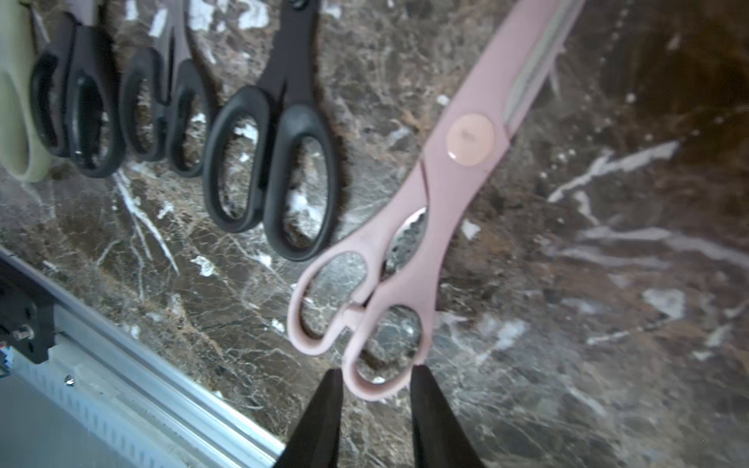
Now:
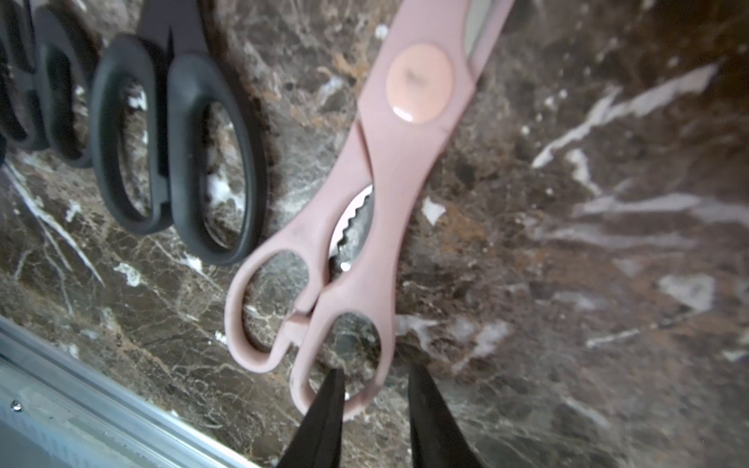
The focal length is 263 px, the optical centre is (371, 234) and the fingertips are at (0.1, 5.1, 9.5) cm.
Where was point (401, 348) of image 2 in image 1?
[434, 340]
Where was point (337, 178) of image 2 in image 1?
[399, 200]
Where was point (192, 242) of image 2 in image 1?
[275, 241]
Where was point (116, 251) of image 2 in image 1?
[196, 245]
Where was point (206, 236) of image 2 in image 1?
[283, 237]
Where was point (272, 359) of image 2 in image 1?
[324, 344]
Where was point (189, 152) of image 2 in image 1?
[284, 173]
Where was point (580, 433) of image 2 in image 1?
[581, 420]
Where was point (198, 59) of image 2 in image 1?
[307, 107]
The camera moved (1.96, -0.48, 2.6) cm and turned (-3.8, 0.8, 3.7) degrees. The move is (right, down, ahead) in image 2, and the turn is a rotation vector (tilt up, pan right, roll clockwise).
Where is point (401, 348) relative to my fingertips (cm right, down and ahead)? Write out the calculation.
In image 1: (434, 340)
Lens distortion: small
With the camera's turn undone = (434, 340) rotated by (3.8, -0.8, -3.7) degrees = (435, 316)
Parallax in x = 435 − 401 = 34 px
Pixels from centre = 435 − 371 = 64 px
Depth = (focal length × move right − pixels from centre × move ahead) ÷ parallax = (263 × 1.96 − 64 × 2.6) ÷ 34 = (515.48 − 166.4) ÷ 34 = 349.08 ÷ 34 = 10.3 cm
Right of the camera ≈ 1.2 cm
Down from the camera ≈ 4.2 cm
From the fingertips = (right, down, depth) − fingertips = (1.2, 4.2, 10.3) − (0.1, 5.1, 9.5) = (1.1, -0.9, 0.8) cm
Between the fingers? maybe
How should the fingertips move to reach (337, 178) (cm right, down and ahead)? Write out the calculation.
In image 1: (399, 200)
Lens distortion: small
With the camera's turn undone = (399, 200) rotated by (3.8, -0.8, -3.7) degrees = (393, 181)
Parallax in x = 393 − 337 = 56 px
Pixels from centre = 393 − 371 = 22 px
Depth = (focal length × move right − pixels from centre × move ahead) ÷ parallax = (263 × 1.96 − 22 × 2.6) ÷ 56 = (515.48 − 57.2) ÷ 56 = 458.28 ÷ 56 = 8.2 cm
Right of the camera = (x − centre x) × depth ÷ focal length = (337 − 371) × 8.2 ÷ 263 = -1.1 cm
Down from the camera = (y − centre y) × depth ÷ focal length = (178 − 234) × 8.2 ÷ 263 = -1.7 cm
From the fingertips = (right, down, depth) − fingertips = (-1.1, -1.7, 8.2) − (0.1, 5.1, 9.5) = (-1.2, -6.8, -1.3) cm
Between the fingers? no
